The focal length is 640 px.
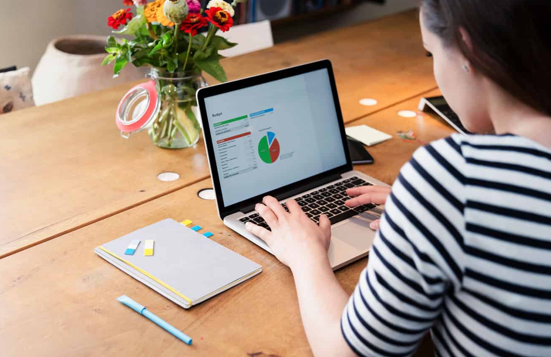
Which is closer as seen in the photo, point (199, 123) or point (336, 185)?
point (336, 185)

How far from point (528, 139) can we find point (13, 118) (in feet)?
4.70

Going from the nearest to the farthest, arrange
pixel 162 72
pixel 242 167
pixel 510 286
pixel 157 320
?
pixel 510 286, pixel 157 320, pixel 242 167, pixel 162 72

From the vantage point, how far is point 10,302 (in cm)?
100

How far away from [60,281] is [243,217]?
35 cm

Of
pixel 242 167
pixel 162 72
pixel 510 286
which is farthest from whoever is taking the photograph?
pixel 162 72

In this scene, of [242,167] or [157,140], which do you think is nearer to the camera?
[242,167]

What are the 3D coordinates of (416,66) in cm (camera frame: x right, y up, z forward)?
(50, 40, 226)

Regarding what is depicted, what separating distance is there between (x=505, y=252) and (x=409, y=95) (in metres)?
1.39

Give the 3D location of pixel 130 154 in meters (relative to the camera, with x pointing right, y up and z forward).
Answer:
(-0.35, 0.06, 1.55)

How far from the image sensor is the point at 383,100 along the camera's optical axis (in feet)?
6.39

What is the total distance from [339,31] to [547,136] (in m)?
1.97

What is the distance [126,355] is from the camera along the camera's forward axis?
0.88 meters

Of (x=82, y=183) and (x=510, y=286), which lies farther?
(x=82, y=183)

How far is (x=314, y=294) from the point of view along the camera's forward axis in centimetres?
92

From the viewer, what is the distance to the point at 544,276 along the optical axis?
0.66 m

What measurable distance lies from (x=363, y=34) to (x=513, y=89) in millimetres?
1923

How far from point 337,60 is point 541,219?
1.68 m

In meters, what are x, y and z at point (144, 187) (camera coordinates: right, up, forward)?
(-0.28, -0.02, 1.38)

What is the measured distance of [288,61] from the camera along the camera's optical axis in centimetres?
221

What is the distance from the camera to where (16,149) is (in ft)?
5.09

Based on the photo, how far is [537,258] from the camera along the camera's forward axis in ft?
2.15

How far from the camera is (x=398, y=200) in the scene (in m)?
0.70
